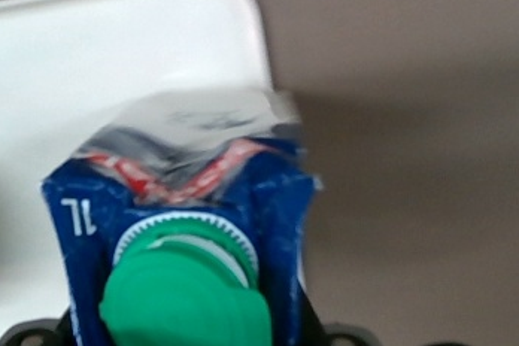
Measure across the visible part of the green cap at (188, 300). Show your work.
True size ≈ 2.9 cm
Edge pixels: (102, 316), (255, 288)
Apparent size = √((255 - 102)² + (316 - 288)²) = 156 px
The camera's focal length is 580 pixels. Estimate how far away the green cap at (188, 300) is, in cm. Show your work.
Distance from the camera = focal length · true size / apparent size = 580 · 2.9 / 156 = 10.8 cm
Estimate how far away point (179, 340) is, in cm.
10.2
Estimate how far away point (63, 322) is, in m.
0.12
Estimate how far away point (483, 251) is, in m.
0.33
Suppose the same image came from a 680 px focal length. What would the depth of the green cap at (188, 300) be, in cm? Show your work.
Distance from the camera = focal length · true size / apparent size = 680 · 2.9 / 156 = 12.6 cm
